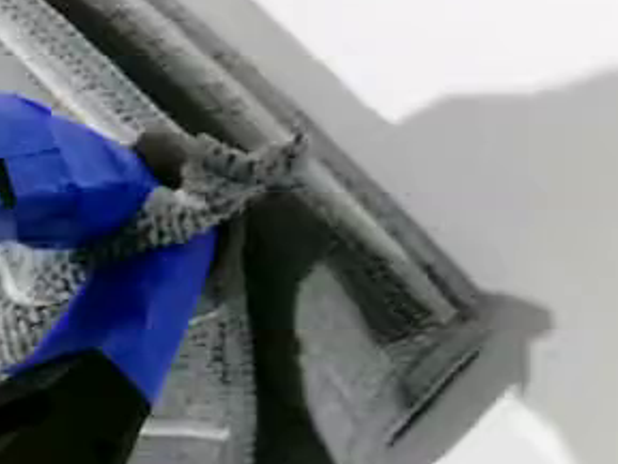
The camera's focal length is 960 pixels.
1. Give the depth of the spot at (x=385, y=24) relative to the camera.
0.15 m
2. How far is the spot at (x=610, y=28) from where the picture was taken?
0.14 m
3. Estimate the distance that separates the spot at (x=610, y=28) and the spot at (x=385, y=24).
0.03 m
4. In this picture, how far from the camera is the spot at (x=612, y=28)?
0.14 m
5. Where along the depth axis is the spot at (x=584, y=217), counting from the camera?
0.15 m
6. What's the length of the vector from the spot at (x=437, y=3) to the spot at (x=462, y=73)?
0.01 m
